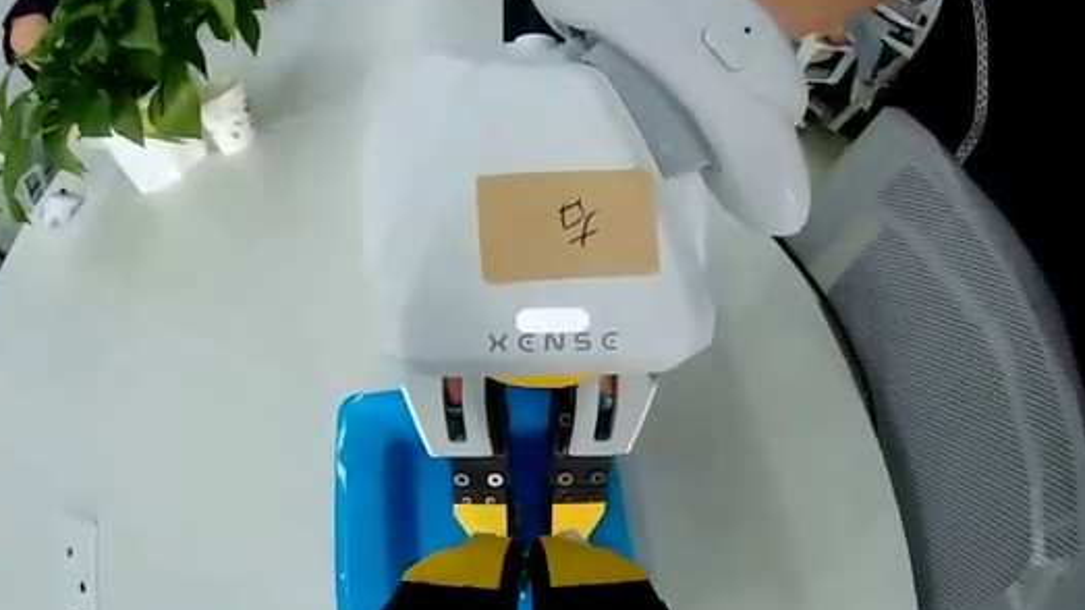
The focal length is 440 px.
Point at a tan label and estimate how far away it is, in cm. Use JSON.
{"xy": [550, 225], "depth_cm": 5.7}
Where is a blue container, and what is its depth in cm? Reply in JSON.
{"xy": [395, 492], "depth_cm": 21.4}
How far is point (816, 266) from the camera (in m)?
0.316
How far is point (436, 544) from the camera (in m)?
0.202
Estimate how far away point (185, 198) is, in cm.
35.8
